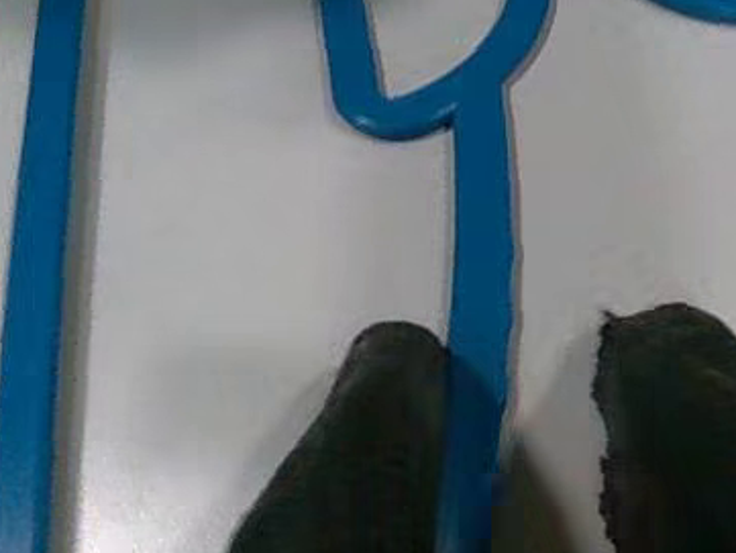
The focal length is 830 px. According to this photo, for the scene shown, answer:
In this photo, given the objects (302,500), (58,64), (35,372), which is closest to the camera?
(302,500)

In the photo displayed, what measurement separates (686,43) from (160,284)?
0.09 meters

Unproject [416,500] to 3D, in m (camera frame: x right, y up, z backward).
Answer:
(0.004, -0.020, -0.071)

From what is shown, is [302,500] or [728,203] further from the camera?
[728,203]

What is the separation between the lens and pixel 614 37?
131 millimetres

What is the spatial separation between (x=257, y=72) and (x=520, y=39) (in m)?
0.04

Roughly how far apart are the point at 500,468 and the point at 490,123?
52mm

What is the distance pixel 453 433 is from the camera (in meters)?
0.10

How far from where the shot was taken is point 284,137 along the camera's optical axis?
0.13 m

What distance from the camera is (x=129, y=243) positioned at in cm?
12.1

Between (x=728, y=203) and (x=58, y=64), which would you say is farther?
(x=58, y=64)

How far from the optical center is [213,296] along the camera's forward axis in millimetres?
115

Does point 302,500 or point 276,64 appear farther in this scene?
point 276,64

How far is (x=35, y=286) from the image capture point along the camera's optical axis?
4.63 inches

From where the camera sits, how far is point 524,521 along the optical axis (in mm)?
94

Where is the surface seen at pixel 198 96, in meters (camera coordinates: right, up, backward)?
(-0.027, 0.029, -0.133)

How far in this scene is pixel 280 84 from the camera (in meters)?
0.13

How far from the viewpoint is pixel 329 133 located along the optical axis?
0.13 m

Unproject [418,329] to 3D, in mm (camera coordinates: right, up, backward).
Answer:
(7, -7, -104)

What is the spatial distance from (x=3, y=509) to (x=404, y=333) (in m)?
0.05

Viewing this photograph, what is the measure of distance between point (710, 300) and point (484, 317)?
3.1 cm

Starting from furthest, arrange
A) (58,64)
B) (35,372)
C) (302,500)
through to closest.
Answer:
1. (58,64)
2. (35,372)
3. (302,500)

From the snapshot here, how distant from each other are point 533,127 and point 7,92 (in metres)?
0.09
